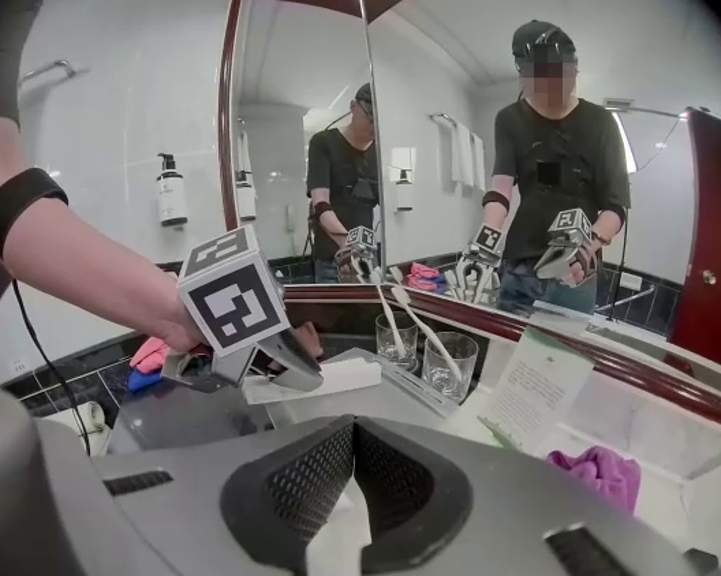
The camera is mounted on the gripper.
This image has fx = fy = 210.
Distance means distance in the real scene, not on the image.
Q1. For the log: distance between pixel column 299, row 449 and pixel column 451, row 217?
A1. Approximately 1.293 m.

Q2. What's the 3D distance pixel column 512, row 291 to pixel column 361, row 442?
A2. Approximately 0.911 m.

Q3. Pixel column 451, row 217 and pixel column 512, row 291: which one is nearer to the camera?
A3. Pixel column 512, row 291.

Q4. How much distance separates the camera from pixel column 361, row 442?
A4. Approximately 0.084 m.

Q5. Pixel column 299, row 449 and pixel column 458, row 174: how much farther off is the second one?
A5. Approximately 0.982 m.

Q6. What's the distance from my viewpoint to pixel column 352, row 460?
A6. Approximately 0.085 m.

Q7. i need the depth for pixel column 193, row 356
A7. Approximately 0.160 m.

